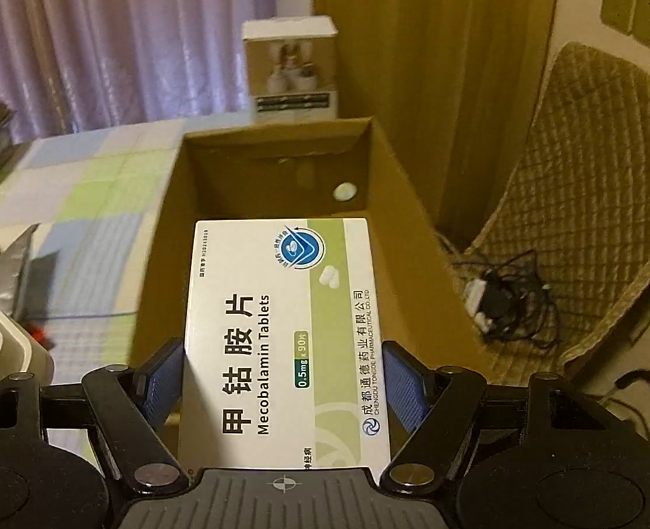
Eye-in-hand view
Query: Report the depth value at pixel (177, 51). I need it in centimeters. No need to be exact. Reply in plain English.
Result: Roughly 136cm.
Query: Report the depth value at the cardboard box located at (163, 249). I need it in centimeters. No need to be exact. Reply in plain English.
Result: Roughly 33cm.
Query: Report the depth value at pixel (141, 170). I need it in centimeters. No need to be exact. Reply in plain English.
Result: Roughly 61cm.
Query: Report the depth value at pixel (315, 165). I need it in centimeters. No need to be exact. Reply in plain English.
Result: Roughly 48cm.
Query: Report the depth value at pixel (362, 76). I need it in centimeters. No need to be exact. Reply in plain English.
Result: Roughly 73cm.
